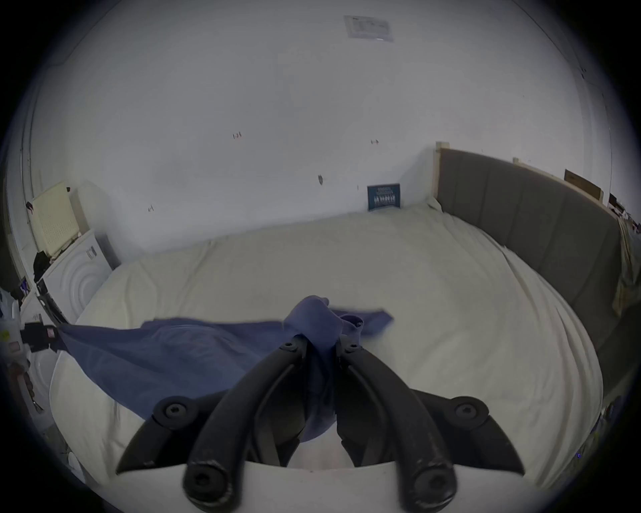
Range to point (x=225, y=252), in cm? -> Point (x=225, y=252) sits about 70.3 centimeters away.
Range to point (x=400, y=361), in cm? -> Point (x=400, y=361) sits about 27.7 centimeters away.
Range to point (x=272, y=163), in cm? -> Point (x=272, y=163) sits about 76.8 centimeters away.
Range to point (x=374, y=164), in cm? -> Point (x=374, y=164) sits about 81.0 centimeters away.
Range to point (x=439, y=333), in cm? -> Point (x=439, y=333) sits about 30.0 centimeters away.
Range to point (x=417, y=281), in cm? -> Point (x=417, y=281) sits about 42.5 centimeters away.
